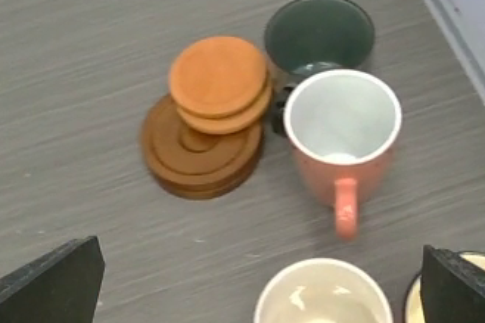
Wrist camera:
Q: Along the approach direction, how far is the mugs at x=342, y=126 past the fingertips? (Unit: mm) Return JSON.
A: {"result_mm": 247}
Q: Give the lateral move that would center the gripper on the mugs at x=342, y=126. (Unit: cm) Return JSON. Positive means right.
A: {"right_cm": 6.0}
